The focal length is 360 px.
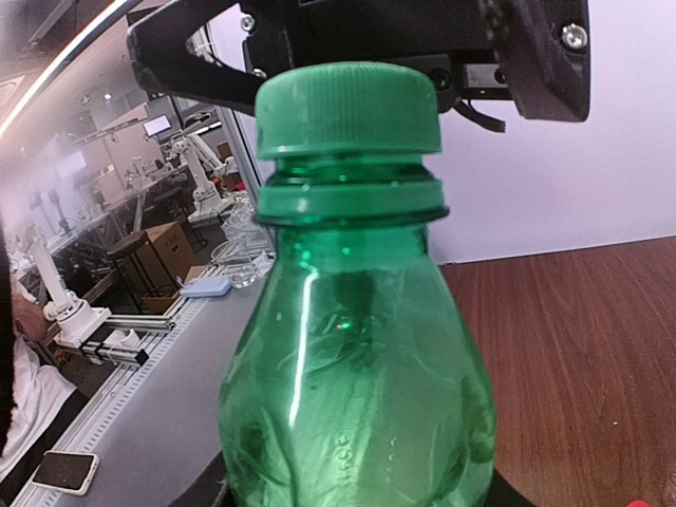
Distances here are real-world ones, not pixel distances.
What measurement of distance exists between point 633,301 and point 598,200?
0.224m

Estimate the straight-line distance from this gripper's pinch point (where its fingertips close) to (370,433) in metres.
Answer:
0.050

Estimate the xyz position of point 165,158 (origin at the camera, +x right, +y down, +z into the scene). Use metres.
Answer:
(-1.971, -1.026, 3.558)

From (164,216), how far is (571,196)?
11.808ft

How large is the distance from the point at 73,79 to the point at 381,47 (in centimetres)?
439.8

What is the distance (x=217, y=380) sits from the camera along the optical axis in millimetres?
544

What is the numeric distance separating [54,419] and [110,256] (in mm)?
1942

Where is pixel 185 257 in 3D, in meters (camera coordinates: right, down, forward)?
(-1.306, 0.047, 2.781)

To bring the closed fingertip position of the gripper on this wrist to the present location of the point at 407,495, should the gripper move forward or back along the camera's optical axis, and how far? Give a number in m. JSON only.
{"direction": "back", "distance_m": 0.044}

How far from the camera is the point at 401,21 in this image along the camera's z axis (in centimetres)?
10.8

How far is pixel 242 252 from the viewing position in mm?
906

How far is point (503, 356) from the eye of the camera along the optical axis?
428mm

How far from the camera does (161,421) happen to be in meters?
0.482

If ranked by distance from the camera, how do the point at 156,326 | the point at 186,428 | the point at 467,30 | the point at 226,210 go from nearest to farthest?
1. the point at 467,30
2. the point at 186,428
3. the point at 156,326
4. the point at 226,210

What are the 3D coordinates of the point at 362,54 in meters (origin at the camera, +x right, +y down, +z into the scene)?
(0.007, -0.073, 0.118)

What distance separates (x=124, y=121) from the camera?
3174 mm

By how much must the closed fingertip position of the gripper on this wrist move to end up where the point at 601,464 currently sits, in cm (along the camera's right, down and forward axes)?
(26.0, 16.1, 16.0)

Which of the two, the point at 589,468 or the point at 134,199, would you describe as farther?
the point at 134,199

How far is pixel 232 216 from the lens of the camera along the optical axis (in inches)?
41.98

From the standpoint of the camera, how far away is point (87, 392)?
59.0cm

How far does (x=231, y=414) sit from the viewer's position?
0.059 meters

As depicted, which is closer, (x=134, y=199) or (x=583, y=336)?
(x=583, y=336)

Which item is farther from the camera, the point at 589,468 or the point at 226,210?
the point at 226,210

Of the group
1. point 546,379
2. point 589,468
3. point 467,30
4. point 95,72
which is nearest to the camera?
point 467,30

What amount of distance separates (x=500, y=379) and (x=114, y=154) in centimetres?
384.3

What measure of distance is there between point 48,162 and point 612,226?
3893 millimetres

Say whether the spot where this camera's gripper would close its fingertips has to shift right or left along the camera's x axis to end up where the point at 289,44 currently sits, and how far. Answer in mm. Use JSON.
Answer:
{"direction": "left", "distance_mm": 20}
